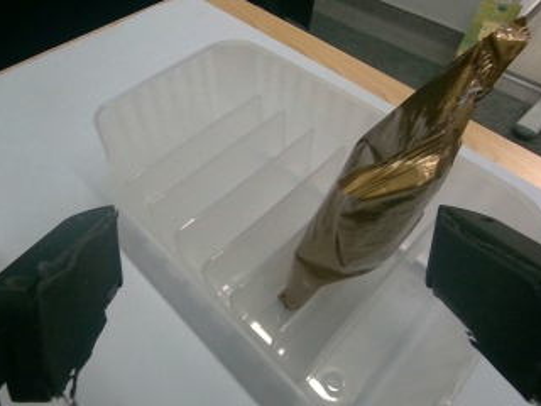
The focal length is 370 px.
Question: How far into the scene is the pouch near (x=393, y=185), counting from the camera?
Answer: 0.107 metres.

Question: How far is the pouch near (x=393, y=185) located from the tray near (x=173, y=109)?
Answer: 0.203 metres.

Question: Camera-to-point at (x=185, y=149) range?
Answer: 0.250 metres.

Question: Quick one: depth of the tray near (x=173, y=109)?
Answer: 0.267 metres.

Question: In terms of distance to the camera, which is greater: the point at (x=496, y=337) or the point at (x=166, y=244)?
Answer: The point at (x=166, y=244).

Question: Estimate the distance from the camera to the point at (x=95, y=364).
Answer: 0.223 metres.

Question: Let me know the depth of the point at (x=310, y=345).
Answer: 0.237 metres.

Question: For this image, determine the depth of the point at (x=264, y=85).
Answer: 0.280 metres.

